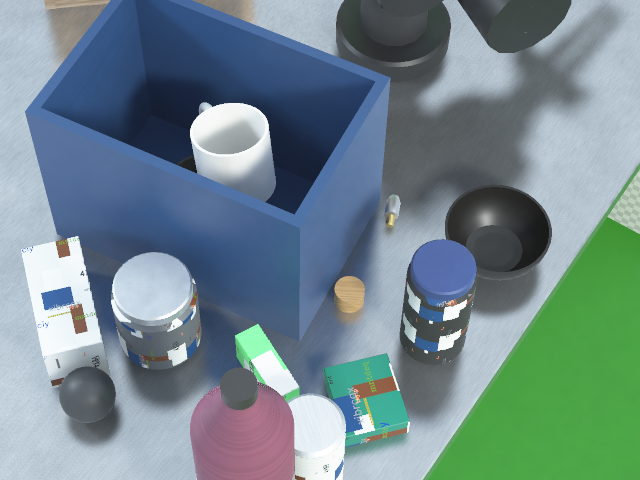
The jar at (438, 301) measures 0.07 m across.
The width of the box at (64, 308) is 0.06 m.
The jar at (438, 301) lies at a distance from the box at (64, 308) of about 0.38 m.
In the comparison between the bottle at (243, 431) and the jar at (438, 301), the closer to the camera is the bottle.
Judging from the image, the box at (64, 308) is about 0.14 m long.
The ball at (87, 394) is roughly 0.06 m across.
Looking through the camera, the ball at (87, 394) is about 1.42 m away.
